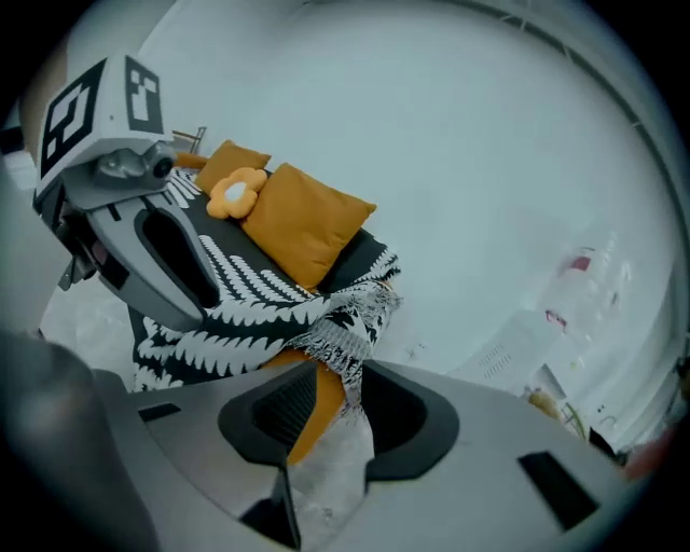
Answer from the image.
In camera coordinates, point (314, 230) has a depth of 52.6 centimetres.
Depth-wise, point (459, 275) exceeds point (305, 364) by 44.8 centimetres.
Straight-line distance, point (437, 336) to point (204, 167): 166.3 centimetres.
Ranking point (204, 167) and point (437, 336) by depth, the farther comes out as point (204, 167).
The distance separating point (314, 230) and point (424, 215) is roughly 42.5 centimetres.
